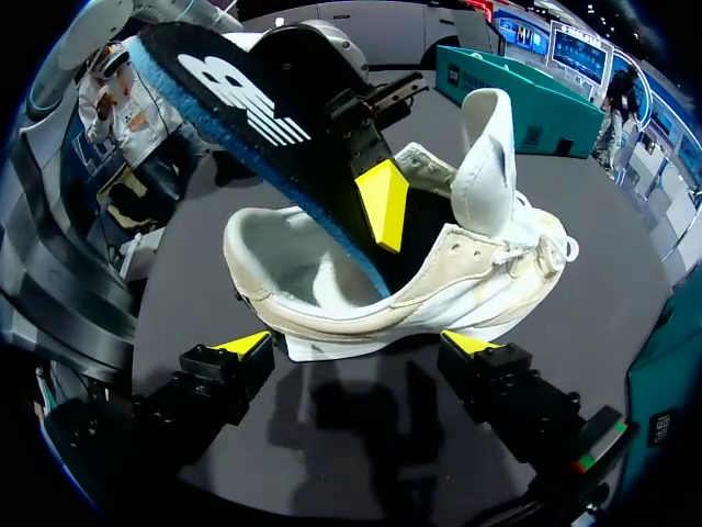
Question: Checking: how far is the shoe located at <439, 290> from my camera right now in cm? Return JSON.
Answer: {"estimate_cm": 10.7}

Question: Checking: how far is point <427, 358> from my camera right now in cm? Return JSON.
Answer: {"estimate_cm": 16.8}

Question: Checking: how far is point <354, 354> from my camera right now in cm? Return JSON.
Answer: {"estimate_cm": 16.9}

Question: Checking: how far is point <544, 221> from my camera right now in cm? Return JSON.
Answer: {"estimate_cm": 15.2}

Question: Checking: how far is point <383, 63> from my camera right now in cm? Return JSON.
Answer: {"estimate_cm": 177.8}

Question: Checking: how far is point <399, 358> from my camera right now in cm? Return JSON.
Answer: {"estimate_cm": 17.2}

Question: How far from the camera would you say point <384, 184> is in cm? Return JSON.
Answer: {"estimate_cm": 10.6}

